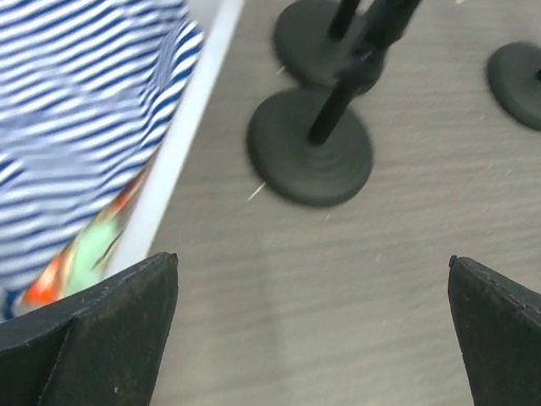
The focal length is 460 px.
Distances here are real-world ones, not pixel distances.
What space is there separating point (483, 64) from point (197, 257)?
14.59 inches

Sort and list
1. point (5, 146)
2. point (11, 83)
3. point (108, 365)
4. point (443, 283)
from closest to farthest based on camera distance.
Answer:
1. point (108, 365)
2. point (5, 146)
3. point (11, 83)
4. point (443, 283)

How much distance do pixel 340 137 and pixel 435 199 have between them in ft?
0.346

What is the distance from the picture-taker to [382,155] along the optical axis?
0.409 metres

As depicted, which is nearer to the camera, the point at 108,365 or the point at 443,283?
the point at 108,365

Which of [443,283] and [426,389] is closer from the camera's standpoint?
[426,389]

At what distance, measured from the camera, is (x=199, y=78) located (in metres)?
0.277

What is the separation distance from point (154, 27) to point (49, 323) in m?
0.288

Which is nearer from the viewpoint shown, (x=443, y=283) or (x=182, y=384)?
(x=182, y=384)

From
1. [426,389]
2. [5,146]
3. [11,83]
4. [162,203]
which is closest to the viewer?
[162,203]

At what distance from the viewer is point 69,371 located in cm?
8.9

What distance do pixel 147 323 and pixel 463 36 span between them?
0.490 m

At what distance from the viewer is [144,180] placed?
0.855 feet

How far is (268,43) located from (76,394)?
0.388m

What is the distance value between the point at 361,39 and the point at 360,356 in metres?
0.223

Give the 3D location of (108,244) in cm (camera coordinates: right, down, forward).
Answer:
(-9.1, 2.4, 27.0)

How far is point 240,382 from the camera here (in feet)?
1.036

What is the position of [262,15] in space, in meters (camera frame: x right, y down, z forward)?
(-0.007, -0.179, 0.443)

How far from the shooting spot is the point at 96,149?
0.955 ft

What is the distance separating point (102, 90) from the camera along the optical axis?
318 millimetres

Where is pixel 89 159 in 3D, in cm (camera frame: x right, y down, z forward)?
(-10.7, -2.6, 28.7)

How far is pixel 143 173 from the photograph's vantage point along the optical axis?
10.51 inches

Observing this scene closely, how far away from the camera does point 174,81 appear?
28.1 centimetres
